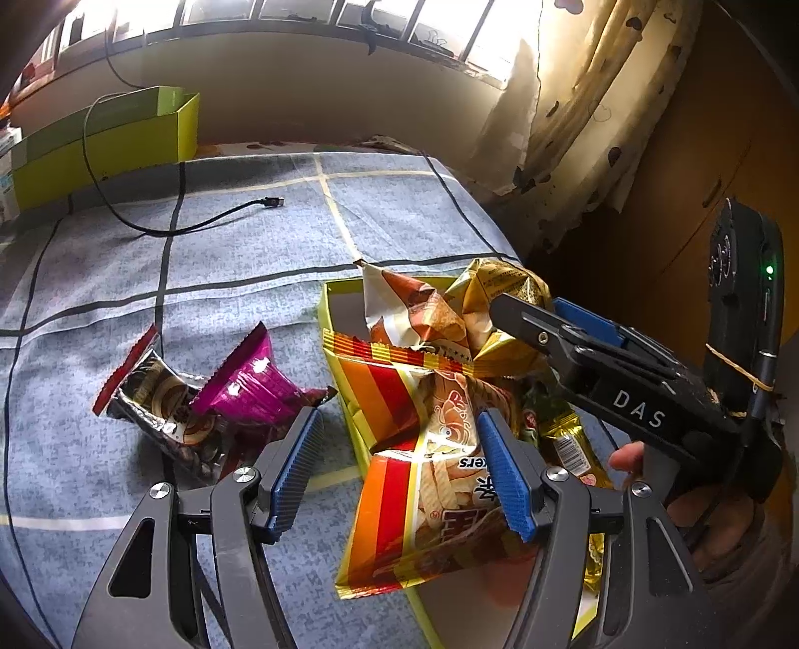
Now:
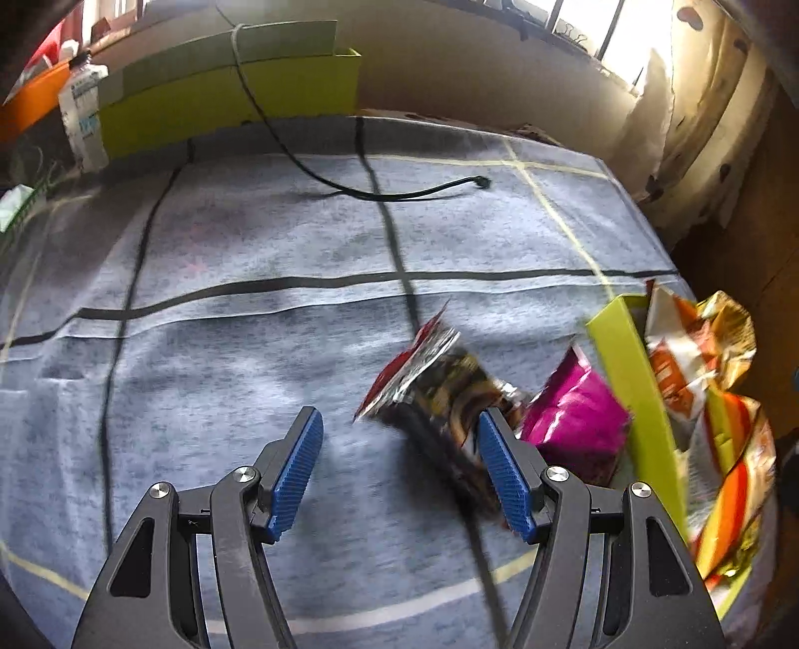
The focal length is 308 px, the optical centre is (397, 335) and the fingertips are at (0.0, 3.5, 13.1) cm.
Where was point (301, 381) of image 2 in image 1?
[94, 367]
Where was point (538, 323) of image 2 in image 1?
[256, 317]
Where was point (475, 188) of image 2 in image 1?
[260, 209]
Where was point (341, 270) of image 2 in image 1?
[128, 293]
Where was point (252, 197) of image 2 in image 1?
[92, 244]
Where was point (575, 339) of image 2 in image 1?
[296, 327]
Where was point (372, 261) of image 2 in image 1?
[146, 284]
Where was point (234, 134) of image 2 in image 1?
[96, 189]
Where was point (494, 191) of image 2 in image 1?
[283, 208]
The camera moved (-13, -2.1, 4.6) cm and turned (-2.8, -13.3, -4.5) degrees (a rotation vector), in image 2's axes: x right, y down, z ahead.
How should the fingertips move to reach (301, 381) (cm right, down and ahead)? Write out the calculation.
Match in image 1: (94, 367)
Lens distortion: too large to triangulate
Depth ≈ 12.9 cm
Right of the camera ≈ -4.2 cm
Down from the camera ≈ 2.0 cm
From the fingertips = (right, down, depth) - fingertips = (-4.2, 2.0, 12.9) - (0.0, 3.5, 13.1) = (-4.2, -1.5, -0.2) cm
Between the fingers? maybe
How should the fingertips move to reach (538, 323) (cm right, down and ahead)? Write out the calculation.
Match in image 1: (256, 317)
Lens distortion: too large to triangulate
Depth ≈ 16.9 cm
Right of the camera ≈ 8.4 cm
Down from the camera ≈ -0.7 cm
From the fingertips = (right, down, depth) - fingertips = (8.4, -0.7, 16.9) - (0.0, 3.5, 13.1) = (8.4, -4.2, 3.8) cm
Between the fingers? no
